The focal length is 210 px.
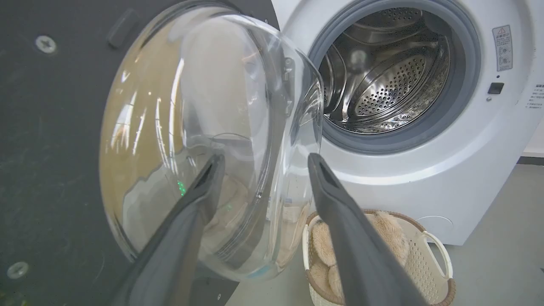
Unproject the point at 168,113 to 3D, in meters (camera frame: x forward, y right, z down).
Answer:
(0.142, -0.070, -0.024)

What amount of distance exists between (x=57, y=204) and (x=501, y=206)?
1128 mm

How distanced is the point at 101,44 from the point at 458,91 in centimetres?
55.0

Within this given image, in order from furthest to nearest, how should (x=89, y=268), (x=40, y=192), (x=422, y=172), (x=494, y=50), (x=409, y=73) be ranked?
1. (x=409, y=73)
2. (x=422, y=172)
3. (x=494, y=50)
4. (x=89, y=268)
5. (x=40, y=192)

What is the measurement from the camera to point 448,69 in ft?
1.344

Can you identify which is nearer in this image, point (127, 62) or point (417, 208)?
point (127, 62)

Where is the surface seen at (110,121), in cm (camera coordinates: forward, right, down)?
(12.4, -9.9, -1.6)

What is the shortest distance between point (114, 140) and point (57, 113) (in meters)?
0.031

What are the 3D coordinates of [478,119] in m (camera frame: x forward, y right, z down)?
(0.407, 0.428, -0.060)

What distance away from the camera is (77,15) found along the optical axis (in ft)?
0.333

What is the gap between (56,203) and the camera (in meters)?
0.104

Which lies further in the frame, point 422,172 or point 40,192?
point 422,172

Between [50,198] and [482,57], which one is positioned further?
[482,57]

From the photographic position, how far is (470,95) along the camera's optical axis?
0.390 metres

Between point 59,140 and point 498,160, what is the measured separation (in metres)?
0.680

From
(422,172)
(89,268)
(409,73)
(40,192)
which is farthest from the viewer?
(409,73)

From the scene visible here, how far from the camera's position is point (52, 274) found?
104 mm

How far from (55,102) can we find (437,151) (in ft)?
1.990

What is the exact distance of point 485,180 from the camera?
451 mm

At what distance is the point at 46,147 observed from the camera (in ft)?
0.321

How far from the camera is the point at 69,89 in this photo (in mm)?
104

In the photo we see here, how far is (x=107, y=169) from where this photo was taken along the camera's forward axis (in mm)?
125

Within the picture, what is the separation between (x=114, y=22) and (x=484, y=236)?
0.972m
